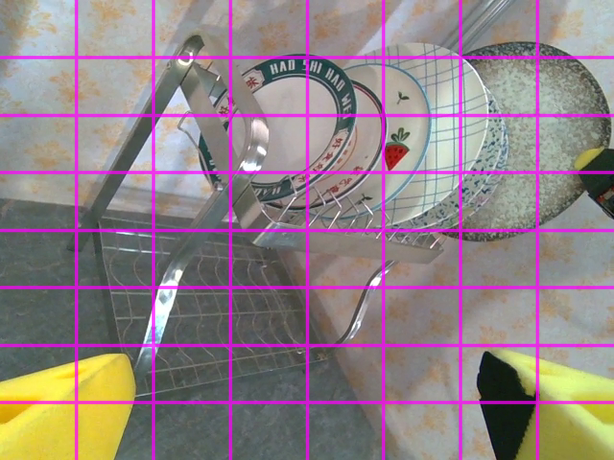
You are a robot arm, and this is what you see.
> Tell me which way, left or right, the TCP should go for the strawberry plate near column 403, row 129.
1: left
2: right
2: right
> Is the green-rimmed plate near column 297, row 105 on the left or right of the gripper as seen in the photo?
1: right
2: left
2: left
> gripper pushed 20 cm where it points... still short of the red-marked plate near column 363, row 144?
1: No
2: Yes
2: Yes
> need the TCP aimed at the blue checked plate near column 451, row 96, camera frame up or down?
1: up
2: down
1: up
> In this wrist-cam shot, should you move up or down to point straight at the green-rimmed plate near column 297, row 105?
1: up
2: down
1: up
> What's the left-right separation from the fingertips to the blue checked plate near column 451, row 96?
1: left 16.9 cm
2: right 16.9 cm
2: right 16.9 cm
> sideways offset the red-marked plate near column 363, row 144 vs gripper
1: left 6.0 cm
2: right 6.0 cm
2: right 6.0 cm
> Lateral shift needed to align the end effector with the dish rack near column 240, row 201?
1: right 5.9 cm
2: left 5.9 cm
2: left 5.9 cm
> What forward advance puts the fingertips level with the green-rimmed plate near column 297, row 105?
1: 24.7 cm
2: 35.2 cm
2: 35.2 cm
